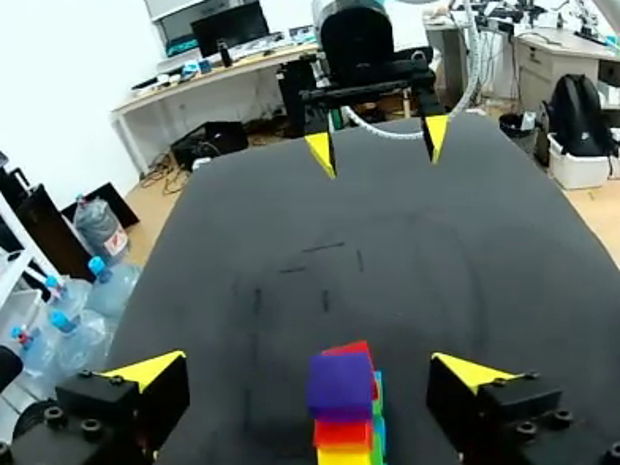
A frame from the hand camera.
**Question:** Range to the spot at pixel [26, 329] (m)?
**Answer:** That's 0.956 m.

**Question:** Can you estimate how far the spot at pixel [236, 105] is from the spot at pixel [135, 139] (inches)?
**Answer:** My estimate is 41.0 in.

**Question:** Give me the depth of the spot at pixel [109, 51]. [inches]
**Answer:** It's roughly 86.5 in from the lens.

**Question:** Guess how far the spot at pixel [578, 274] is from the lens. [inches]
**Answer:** Somewhere near 12.0 in.

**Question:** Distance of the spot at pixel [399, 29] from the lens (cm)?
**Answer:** That's 173.3 cm.

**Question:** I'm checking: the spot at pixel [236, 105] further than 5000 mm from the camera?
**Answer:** no

